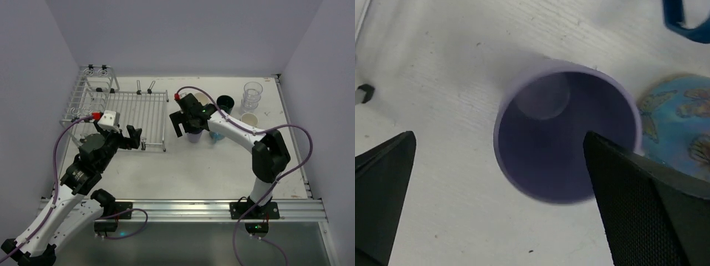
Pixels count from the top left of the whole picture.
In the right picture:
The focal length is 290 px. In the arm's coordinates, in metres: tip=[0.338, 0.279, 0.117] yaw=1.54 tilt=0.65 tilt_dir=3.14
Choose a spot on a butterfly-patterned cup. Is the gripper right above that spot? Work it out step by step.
Butterfly-patterned cup: pixel (686, 126)
Spot straight below the gripper: (500, 86)
Error right in the image ≈ 0.122 m
Error up in the image ≈ -0.011 m
Image right, in the arm's axes = (cos(yaw), sin(yaw)) = (cos(1.54), sin(1.54)) = (0.031, 1.000)
Image up, in the arm's axes = (-sin(yaw), cos(yaw)) = (-1.000, 0.031)
Move = error right * image right + error up * image up = 0.122 * (0.031, 1.000) + (-0.011) * (-1.000, 0.031) = (0.015, 0.122) m
New position = tip + move = (0.338, 0.279) + (0.015, 0.122) = (0.353, 0.401) m
Distance to move = sqrt(0.015^2 + 0.122^2) = 0.123 m
Lined up (within 0.02 m)? 0.123 >= 0.02, so no
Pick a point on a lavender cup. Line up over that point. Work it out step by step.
Lavender cup: pixel (566, 132)
Spot straight below the gripper: (500, 86)
Error right in the image ≈ 0.051 m
Error up in the image ≈ -0.028 m
Image right, in the arm's axes = (cos(yaw), sin(yaw)) = (cos(1.54), sin(1.54)) = (0.031, 1.000)
Image up, in the arm's axes = (-sin(yaw), cos(yaw)) = (-1.000, 0.031)
Move = error right * image right + error up * image up = 0.051 * (0.031, 1.000) + (-0.028) * (-1.000, 0.031) = (0.030, 0.050) m
New position = tip + move = (0.338, 0.279) + (0.030, 0.050) = (0.368, 0.329) m
Distance to move = sqrt(0.030^2 + 0.050^2) = 0.058 m
Lined up to begin with (within 0.02 m)? 0.058 >= 0.02, so no
